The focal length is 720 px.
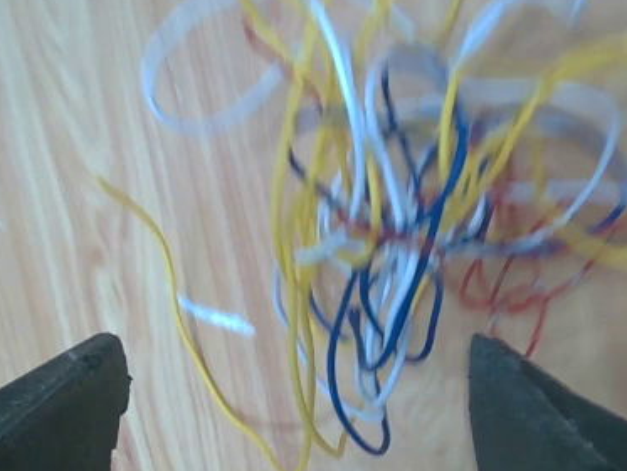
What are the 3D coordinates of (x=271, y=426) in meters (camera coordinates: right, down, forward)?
(-0.014, 0.063, 0.235)

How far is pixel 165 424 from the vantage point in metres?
0.25

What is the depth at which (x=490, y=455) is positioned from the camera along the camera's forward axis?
0.12 metres

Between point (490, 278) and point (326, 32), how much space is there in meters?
0.09

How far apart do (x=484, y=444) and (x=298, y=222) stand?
11.5 cm

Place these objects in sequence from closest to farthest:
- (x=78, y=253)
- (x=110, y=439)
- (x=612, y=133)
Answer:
(x=110, y=439)
(x=612, y=133)
(x=78, y=253)

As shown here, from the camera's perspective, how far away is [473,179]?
0.21 m

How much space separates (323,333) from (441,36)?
3.83 inches

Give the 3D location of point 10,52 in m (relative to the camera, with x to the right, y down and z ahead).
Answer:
(-0.106, -0.064, 0.256)

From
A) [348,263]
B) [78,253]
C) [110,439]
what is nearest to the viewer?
[110,439]

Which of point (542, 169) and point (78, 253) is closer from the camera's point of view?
point (542, 169)

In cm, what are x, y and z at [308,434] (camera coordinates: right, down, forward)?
(-0.2, 6.5, 23.2)

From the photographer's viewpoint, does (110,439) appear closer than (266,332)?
Yes

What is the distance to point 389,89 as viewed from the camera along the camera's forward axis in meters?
0.22

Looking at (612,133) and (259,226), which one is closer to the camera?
(612,133)

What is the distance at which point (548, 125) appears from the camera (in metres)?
0.21

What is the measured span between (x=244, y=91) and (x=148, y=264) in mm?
66

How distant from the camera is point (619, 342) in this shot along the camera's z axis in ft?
0.67

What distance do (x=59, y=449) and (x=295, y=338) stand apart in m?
0.12

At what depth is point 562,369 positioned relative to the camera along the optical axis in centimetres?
20.9

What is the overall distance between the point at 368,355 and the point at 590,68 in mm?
106

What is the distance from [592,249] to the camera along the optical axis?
0.21 m

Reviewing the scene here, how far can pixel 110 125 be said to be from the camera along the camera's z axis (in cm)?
24.6
